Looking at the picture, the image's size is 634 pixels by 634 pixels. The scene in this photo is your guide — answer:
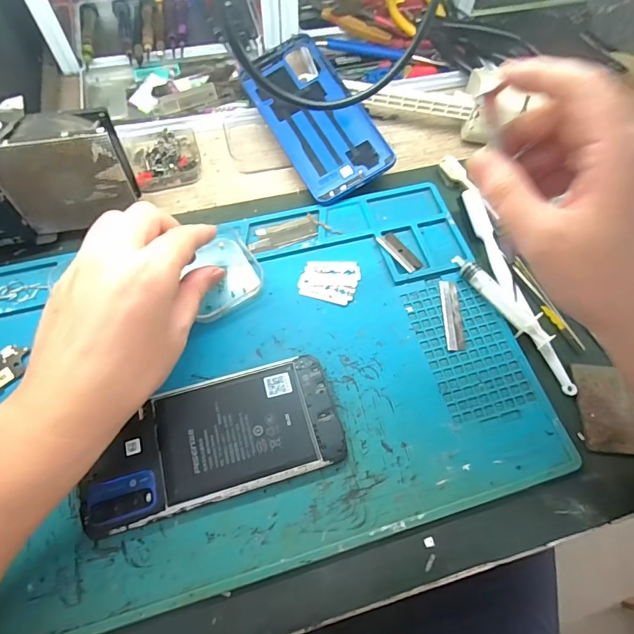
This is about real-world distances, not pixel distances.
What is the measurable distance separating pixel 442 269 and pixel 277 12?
0.31m

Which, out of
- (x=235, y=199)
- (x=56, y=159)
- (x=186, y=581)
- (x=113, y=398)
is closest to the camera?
(x=113, y=398)

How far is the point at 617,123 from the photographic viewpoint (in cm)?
18.1

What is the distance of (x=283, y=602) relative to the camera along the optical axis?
0.23m

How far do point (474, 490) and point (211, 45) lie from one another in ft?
1.50

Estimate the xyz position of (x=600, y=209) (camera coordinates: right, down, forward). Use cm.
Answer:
(12.5, -4.7, 18.4)

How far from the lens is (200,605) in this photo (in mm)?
231

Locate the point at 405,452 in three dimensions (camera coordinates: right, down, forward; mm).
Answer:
(57, 88, 270)

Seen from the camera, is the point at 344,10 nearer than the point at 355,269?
No

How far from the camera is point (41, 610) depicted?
0.738 ft

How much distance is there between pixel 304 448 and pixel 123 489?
0.11 m

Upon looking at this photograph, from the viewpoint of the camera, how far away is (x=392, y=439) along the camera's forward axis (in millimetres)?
274

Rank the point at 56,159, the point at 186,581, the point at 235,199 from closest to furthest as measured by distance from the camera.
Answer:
1. the point at 186,581
2. the point at 56,159
3. the point at 235,199

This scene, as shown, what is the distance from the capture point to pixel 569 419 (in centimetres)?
28.3

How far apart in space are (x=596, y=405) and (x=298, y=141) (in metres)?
0.31

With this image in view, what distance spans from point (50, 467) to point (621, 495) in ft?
1.05

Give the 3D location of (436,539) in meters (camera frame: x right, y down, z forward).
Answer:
(0.071, 0.133, 0.250)

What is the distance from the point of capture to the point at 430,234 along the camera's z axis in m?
0.35

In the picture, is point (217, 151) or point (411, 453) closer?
point (411, 453)

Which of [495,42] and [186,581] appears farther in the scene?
[495,42]

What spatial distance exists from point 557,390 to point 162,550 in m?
0.28

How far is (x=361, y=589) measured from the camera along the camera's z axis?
23.7 cm

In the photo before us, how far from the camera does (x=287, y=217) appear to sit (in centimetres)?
34.7
